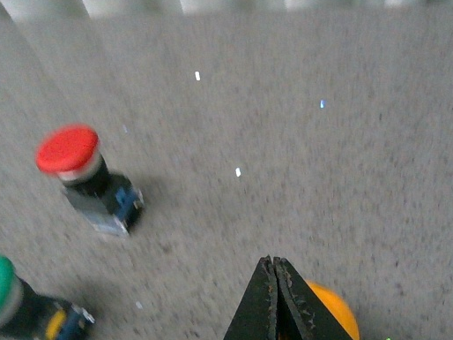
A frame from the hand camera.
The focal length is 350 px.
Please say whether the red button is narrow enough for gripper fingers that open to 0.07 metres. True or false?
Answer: True
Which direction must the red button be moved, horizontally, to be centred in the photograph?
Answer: Right
